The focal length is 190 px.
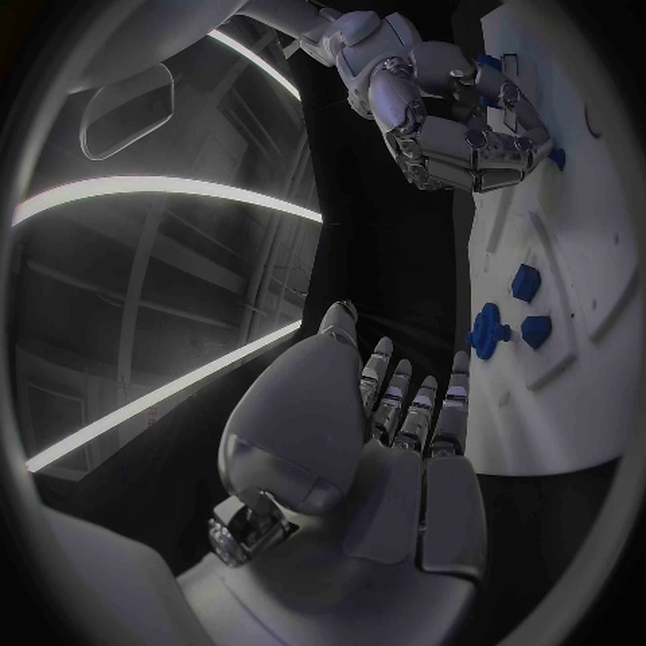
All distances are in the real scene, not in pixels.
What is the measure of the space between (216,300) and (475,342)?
239.8cm

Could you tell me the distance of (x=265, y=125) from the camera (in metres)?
1.828

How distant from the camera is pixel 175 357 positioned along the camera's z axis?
171.2cm

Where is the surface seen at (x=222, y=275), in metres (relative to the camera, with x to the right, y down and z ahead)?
(-1.252, -0.480, 1.990)

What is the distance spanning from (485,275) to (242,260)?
2439 millimetres

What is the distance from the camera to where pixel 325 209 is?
148.3cm

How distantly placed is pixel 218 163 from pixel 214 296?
1.288 meters

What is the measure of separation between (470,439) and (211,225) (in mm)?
2328

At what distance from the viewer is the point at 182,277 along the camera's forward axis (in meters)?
1.581

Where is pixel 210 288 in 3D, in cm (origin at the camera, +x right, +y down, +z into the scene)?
(-136.5, -33.8, 190.2)

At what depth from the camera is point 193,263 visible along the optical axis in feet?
5.379

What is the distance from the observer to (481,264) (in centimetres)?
21.2

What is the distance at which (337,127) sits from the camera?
1.004 meters

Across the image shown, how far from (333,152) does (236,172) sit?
1.396 m

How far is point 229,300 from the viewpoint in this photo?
7.102 ft

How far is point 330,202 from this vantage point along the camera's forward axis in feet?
4.706

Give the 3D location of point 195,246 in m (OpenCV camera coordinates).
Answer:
(-1.402, -0.671, 1.612)

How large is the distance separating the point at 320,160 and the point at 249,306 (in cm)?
157.8
